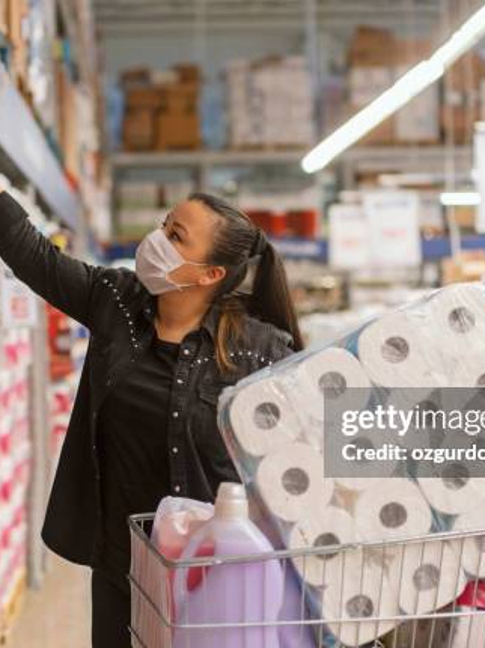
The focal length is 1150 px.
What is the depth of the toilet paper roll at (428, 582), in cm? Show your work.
Opposite edges: (389, 577), (466, 577)
Real span ≈ 11.8 cm
Apparent span = 466 - 389 = 77 px
Depth = focal length · real span / apparent span = 1150 · 11.8 / 77 = 176.2 cm
